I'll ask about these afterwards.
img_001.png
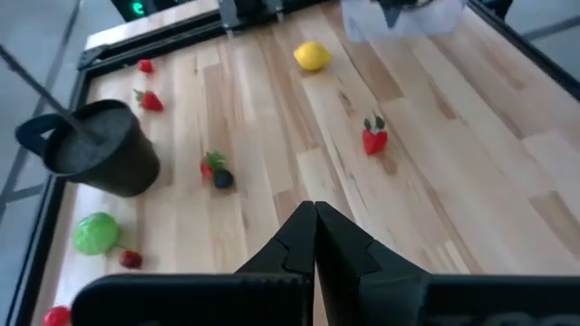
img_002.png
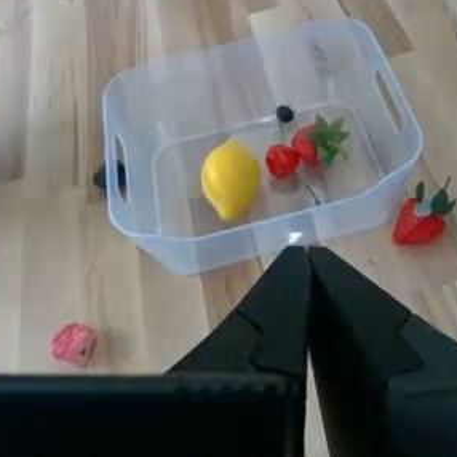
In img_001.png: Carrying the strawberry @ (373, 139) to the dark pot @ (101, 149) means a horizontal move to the left in the frame.
